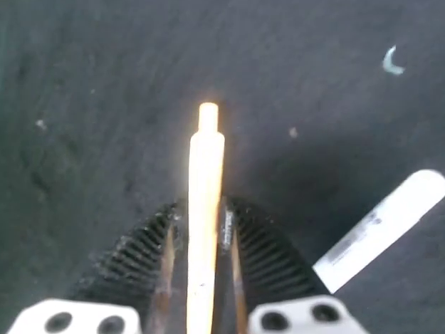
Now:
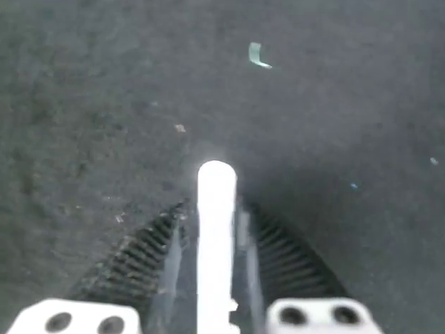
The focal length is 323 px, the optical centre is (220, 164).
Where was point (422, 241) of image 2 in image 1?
out of view
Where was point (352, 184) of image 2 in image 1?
out of view
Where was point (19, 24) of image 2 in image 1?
[148, 18]
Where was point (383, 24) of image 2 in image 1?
out of view
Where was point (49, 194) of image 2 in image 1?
[157, 189]
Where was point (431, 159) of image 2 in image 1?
out of view
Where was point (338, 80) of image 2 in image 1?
out of view
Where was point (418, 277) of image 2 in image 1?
out of view
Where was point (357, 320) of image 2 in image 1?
on the gripper
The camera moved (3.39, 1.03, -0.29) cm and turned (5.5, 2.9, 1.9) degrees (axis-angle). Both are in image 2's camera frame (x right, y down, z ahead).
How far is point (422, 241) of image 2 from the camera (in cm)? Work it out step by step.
Same point in image 1: out of view, so can't triangulate
Depth by eye: about 12.6 cm
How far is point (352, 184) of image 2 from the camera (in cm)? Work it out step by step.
Same point in image 1: out of view, so can't triangulate
Depth by eye: about 11.7 cm
